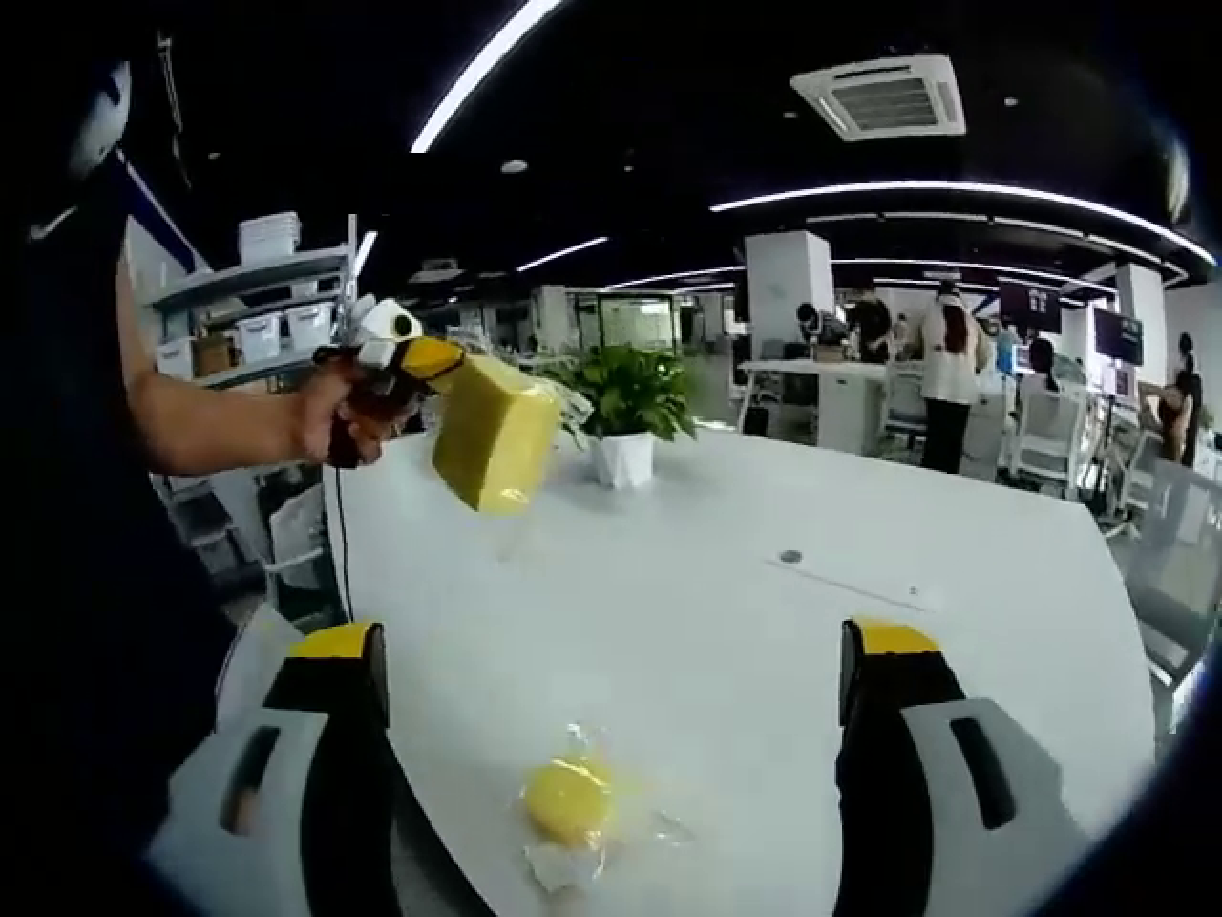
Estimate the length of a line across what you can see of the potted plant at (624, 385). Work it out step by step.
Actual span ≈ 25.2 cm
Endpoints: (608, 347), (652, 450)
Apparent span = √((652 − 608)² + (450 − 347)²) = 112 px
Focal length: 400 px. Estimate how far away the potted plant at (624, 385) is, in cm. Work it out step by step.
Distance from the camera = focal length × actual span / apparent span = 400 × 25.2 / 112 = 90.0 cm
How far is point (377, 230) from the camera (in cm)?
339.3
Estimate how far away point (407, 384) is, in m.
0.296
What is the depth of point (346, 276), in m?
1.806
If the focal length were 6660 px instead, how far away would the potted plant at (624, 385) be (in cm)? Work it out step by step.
Distance from the camera = focal length × actual span / apparent span = 6660 × 25.2 / 112 = 1498.5 cm
